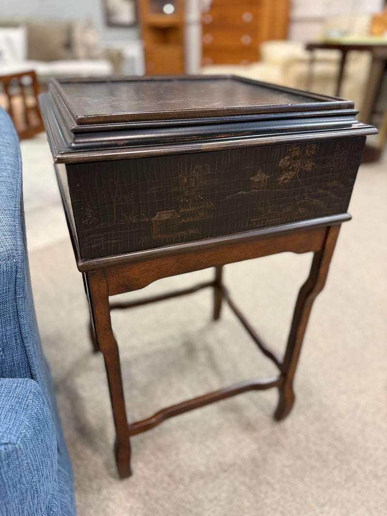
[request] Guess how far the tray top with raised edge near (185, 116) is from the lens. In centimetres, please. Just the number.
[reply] 70.5
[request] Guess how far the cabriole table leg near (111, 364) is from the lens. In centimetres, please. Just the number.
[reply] 86.5
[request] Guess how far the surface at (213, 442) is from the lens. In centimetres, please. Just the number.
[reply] 111.2
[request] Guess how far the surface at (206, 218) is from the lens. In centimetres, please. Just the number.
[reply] 76.2
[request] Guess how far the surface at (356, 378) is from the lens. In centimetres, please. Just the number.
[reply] 127.3
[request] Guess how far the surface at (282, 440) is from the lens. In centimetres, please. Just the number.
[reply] 111.8
